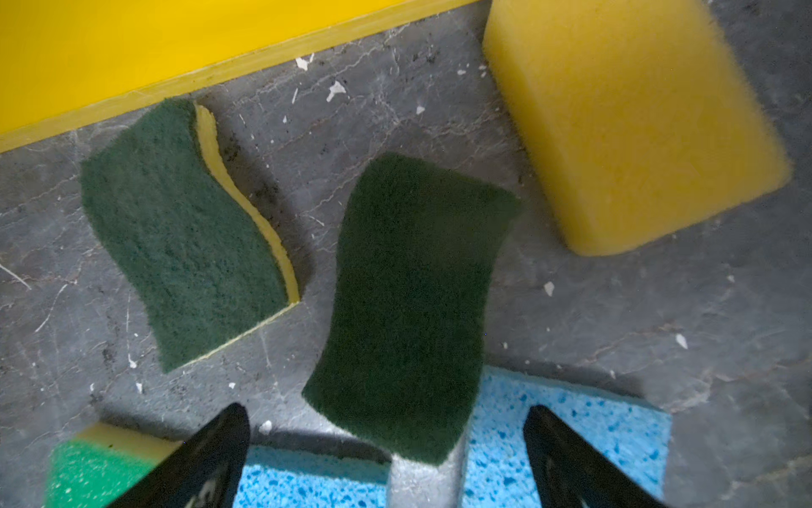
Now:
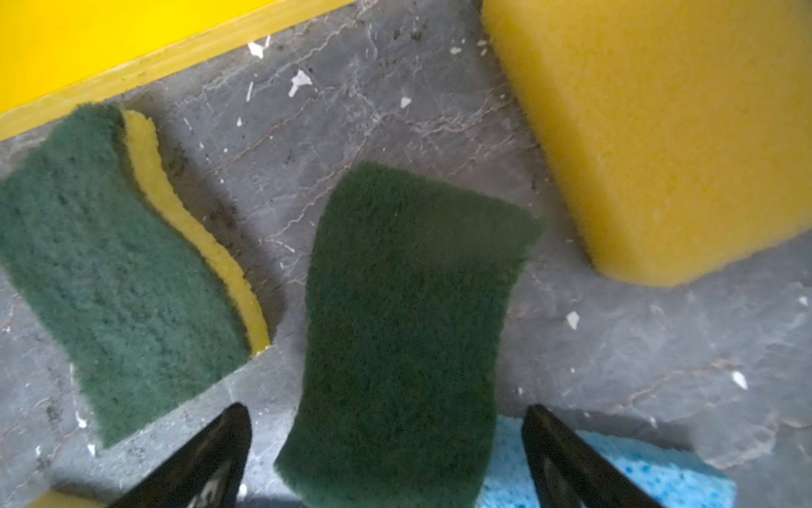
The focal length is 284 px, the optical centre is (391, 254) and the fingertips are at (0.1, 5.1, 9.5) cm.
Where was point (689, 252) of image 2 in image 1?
[632, 228]
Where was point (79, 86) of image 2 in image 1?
[159, 85]
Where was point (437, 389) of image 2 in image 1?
[438, 326]
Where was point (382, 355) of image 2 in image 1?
[396, 299]
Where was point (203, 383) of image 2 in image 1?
[249, 322]
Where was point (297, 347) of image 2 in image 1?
[323, 303]
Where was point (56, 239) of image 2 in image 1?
[137, 202]
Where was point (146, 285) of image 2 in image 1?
[208, 240]
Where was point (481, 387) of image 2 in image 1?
[472, 327]
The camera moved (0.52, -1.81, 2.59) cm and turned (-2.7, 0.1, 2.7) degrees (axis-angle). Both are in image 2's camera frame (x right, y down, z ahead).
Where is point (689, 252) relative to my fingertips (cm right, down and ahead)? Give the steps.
In image 1: (632, 228)
Lens distortion: small
With the camera's turn undone = (632, 228) rotated by (2.7, -0.1, -2.7) degrees = (631, 203)
Shift in x = 631 − 689 = -58 px
Pixels from centre = 631 − 391 = 240 px
Depth = (focal length × move right − pixels from centre × move ahead) ÷ shift = (284 × 0.52 − 240 × 2.59) ÷ (-58) = (147.68 − 621.6) ÷ (-58) = -473.92 ÷ (-58) = 8.2 cm
Right of the camera = (x − centre x) × depth ÷ focal length = (689 − 391) × 8.2 ÷ 284 = 8.6 cm
Down from the camera = (y − centre y) × depth ÷ focal length = (252 − 254) × 8.2 ÷ 284 = -0.1 cm
From the fingertips = (right, down, depth) − fingertips = (8.6, -0.1, 8.2) − (0.1, 5.1, 9.5) = (8.5, -5.2, -1.3) cm
Between the fingers? no
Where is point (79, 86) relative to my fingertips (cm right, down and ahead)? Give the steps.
In image 1: (159, 85)
Lens distortion: small
With the camera's turn undone = (159, 85) rotated by (2.7, -0.1, -2.7) degrees = (143, 78)
Shift in x = 143 − 79 = 64 px
Pixels from centre = 143 − 391 = -248 px
Depth = (focal length × move right − pixels from centre × move ahead) ÷ shift = (284 × 0.52 − (-248) × 2.59) ÷ 64 = (147.68 − (-642.32)) ÷ 64 = 790 ÷ 64 = 12.3 cm
Right of the camera ≈ -13.5 cm
Down from the camera ≈ -6.8 cm
From the fingertips = (right, down, depth) − fingertips = (-13.5, -6.8, 12.3) − (0.1, 5.1, 9.5) = (-13.6, -11.9, 2.8) cm
Between the fingers? no
